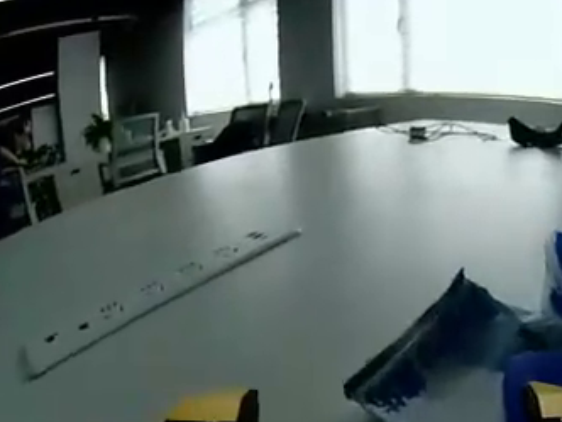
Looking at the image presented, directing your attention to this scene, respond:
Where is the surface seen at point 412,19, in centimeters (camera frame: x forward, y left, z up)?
(209.5, -81.0, 134.2)

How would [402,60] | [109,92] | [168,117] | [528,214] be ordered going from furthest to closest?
[109,92] → [168,117] → [402,60] → [528,214]

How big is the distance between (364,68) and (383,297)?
2566 millimetres

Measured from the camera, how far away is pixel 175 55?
13.636 feet

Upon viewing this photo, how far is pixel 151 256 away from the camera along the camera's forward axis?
1.201ft

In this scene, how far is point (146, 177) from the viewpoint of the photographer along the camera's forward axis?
2.984m

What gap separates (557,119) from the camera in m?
1.522

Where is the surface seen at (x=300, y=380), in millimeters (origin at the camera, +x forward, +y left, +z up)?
(169, -7, -86)

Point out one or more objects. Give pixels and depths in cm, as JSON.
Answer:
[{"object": "wide pale grey bench", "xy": [310, 227], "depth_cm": 38.1}, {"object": "long white power strip", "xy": [158, 294], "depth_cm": 28.3}, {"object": "flat white-and-blue plastic packet", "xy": [437, 373], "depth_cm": 13.8}]

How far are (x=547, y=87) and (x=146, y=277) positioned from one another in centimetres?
219.7

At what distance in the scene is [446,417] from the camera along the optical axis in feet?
0.380

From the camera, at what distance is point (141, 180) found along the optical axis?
9.701 feet

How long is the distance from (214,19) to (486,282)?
4.167 metres

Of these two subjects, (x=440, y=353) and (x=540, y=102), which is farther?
(x=540, y=102)

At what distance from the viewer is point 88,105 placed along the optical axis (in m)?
4.635

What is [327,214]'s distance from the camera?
0.417m

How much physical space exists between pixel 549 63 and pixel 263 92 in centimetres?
246.5

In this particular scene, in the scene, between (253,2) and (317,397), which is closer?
(317,397)
